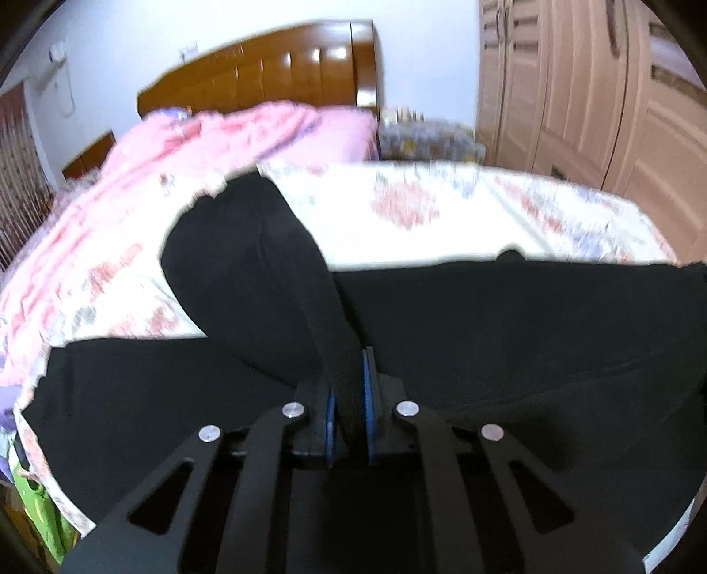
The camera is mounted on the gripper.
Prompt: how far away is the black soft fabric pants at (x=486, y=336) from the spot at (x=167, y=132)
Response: 1.512 meters

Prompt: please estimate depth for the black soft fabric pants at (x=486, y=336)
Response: 0.164 meters

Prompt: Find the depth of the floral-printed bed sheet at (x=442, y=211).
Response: 0.298 meters

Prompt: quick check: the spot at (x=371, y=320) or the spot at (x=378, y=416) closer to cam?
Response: The spot at (x=378, y=416)

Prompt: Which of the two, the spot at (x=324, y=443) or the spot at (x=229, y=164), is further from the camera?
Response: The spot at (x=229, y=164)

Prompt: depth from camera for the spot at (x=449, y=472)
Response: 0.052 meters

